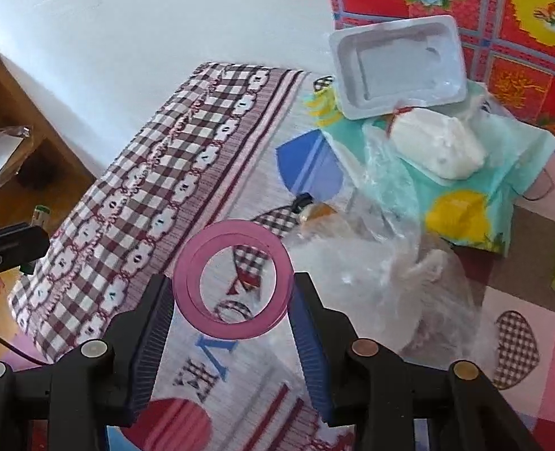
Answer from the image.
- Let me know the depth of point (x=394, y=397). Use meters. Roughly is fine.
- 0.07 m
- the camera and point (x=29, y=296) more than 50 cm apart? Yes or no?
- no
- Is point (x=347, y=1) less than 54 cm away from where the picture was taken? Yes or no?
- yes
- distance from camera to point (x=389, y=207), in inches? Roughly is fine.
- 9 in
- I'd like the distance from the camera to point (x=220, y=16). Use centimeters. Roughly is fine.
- 35 cm
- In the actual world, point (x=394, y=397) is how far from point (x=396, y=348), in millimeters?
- 152 mm
